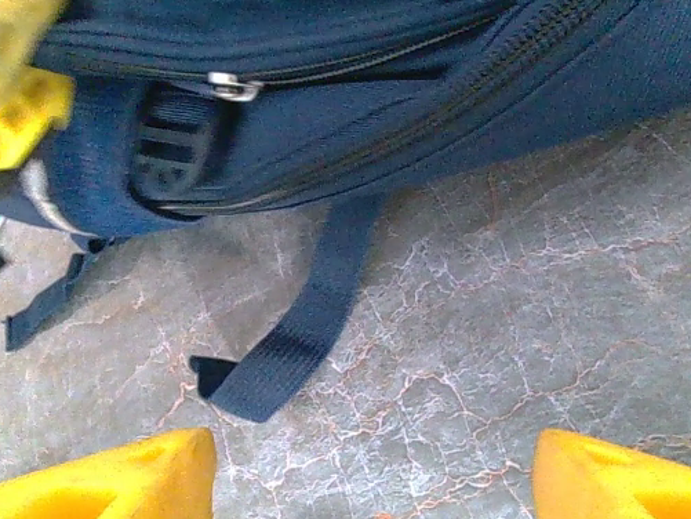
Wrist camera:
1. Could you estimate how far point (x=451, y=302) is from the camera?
approximately 18.4 cm
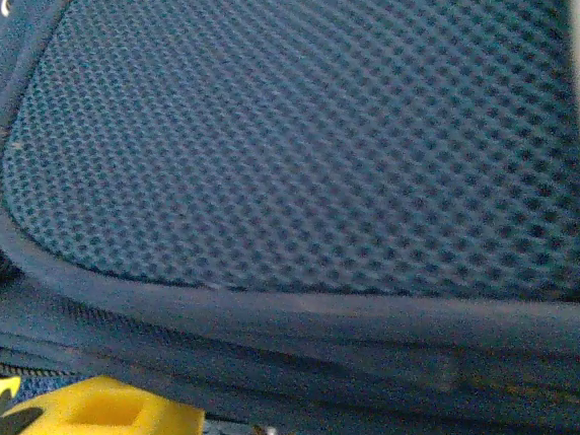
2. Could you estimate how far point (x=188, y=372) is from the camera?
approximately 6.8 cm
